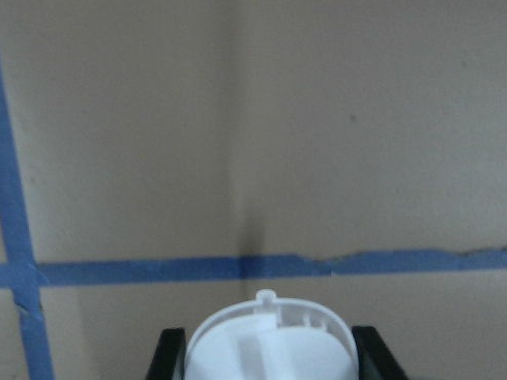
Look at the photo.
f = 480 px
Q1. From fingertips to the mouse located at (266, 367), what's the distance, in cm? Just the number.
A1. 2.3

